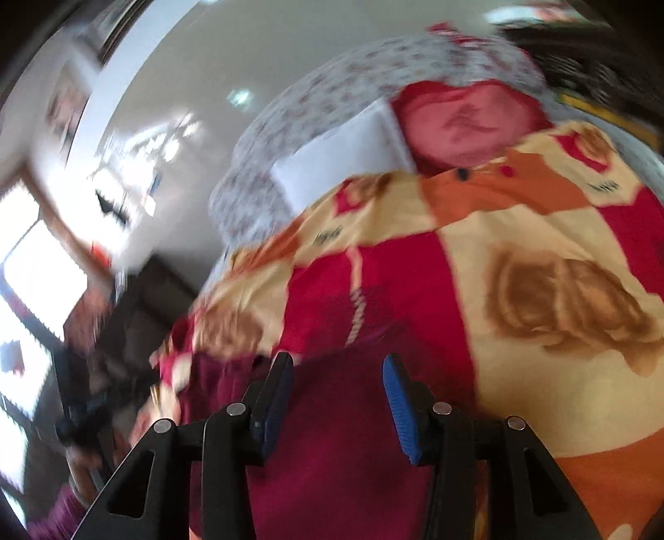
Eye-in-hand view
At what distance from the camera does the surface at (x=472, y=97) appear in mm? Number only.
=> 434
How far away from the viewer does the surface at (x=342, y=139) sit in mm? Number only.
=> 599
Guess how far the surface at (x=166, y=174) is from the lens. Use mm. Number only.
=> 1122
